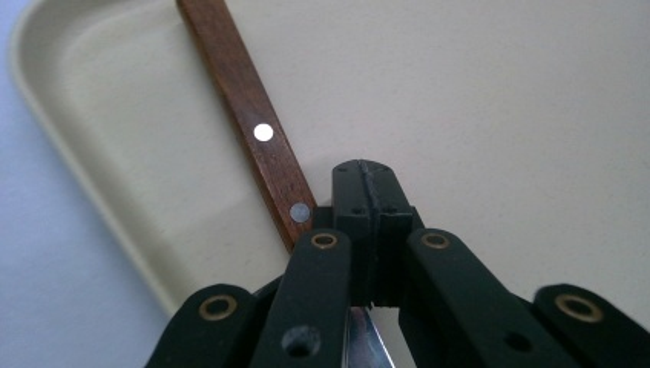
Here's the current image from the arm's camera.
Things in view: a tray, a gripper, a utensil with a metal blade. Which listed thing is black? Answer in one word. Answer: Gripper
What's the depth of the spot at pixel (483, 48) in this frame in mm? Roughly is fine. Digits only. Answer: 154
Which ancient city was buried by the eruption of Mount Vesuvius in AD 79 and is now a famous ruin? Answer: Pompeii was buried by the eruption of Mount Vesuvius.
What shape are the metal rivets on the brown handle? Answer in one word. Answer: Round
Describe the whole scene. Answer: A black robot gripper reaches in from the bottom of the view, over a cream-coloured tray with a raised rim. A utensil with a brown wooden handle and shiny metal lies in the tray, partly hidden by the gripper. A pale bluish surface shows beyond the tray on the left.
